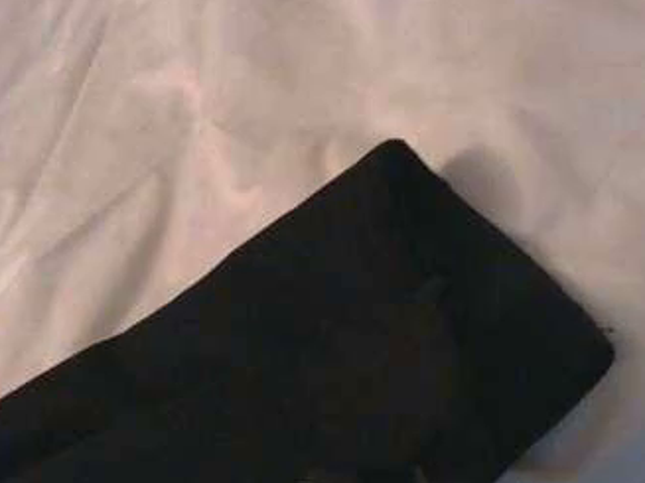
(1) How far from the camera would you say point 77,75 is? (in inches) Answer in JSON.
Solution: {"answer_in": 22.4}
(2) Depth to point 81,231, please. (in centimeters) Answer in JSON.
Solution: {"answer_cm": 45.1}
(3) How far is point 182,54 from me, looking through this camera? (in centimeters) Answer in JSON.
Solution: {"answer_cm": 48.9}
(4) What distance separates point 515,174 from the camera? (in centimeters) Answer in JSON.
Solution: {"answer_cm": 30.6}
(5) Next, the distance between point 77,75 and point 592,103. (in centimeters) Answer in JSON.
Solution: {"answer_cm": 39.0}
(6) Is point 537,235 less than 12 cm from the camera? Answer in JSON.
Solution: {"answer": false}
